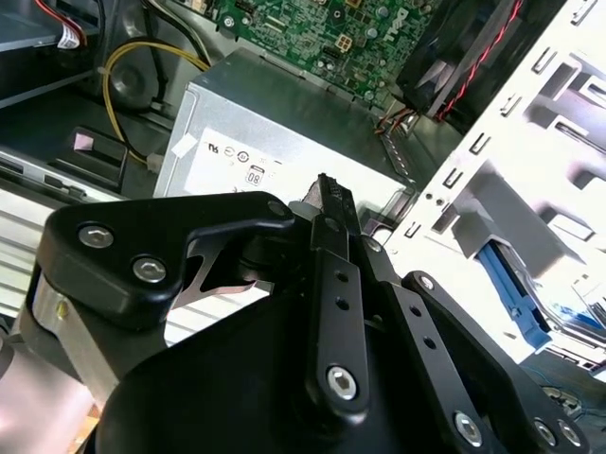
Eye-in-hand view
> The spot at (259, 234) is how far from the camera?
Its depth is about 10.6 cm.
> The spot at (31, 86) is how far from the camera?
Its depth is about 25.5 cm.
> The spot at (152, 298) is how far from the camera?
Its depth is about 6.9 cm.
